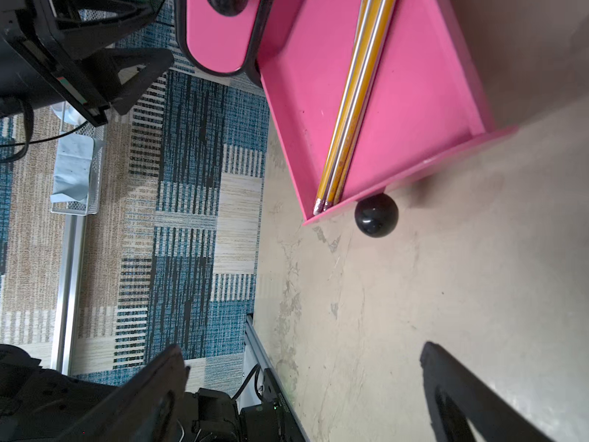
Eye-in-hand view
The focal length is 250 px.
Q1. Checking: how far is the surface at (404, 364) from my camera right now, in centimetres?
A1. Roughly 19.9 centimetres

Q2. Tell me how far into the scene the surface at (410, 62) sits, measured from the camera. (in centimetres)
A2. Roughly 15.4 centimetres

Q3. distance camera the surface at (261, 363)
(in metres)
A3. Roughly 0.553 metres

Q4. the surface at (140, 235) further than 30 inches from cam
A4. No

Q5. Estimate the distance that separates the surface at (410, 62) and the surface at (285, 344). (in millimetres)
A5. Roughly 416 millimetres

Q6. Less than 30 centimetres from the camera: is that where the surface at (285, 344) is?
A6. No

